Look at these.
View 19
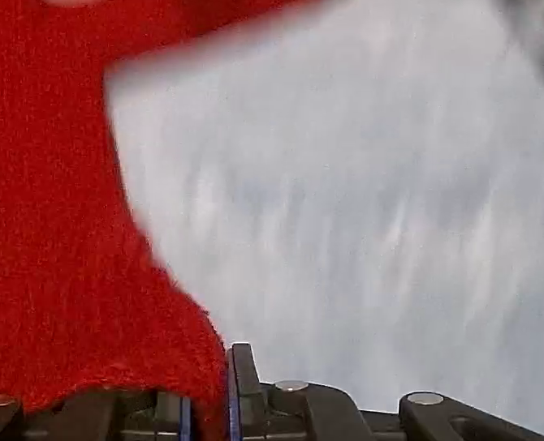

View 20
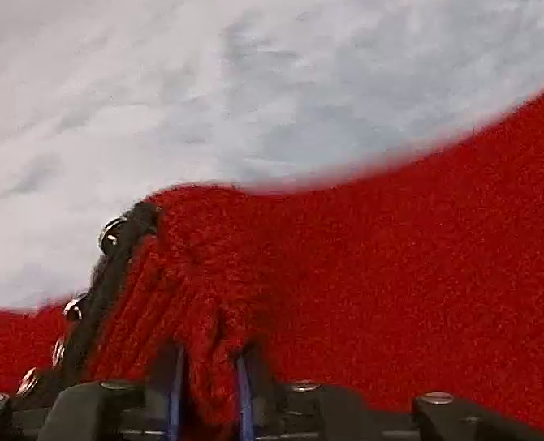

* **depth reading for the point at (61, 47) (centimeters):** 60.3
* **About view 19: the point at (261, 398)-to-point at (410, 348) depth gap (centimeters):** 16.6
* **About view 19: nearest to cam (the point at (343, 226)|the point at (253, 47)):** point at (343, 226)
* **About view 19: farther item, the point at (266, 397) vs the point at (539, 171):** point at (539, 171)
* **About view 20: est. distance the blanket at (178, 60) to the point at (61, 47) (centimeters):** 20.2
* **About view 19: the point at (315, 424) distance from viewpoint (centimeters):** 8.6
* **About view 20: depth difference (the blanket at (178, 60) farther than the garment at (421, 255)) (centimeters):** 25.5
